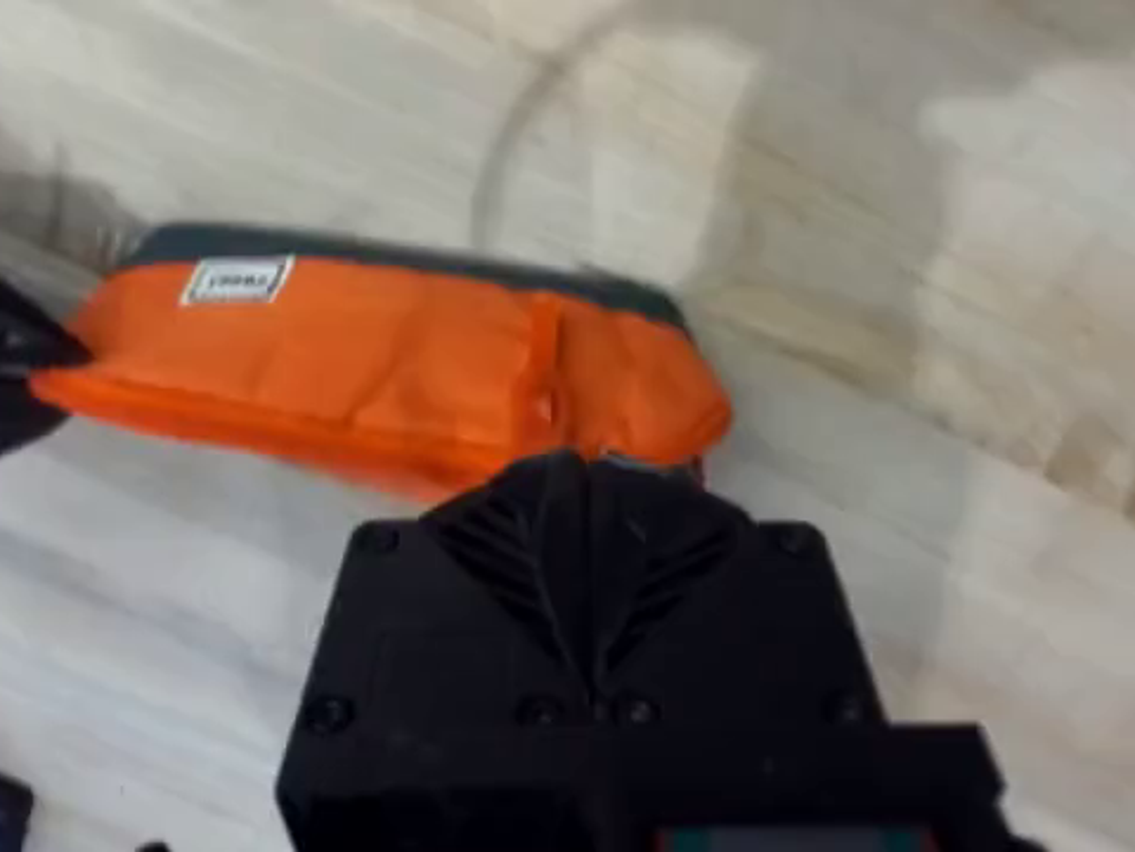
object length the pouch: 22.1 centimetres
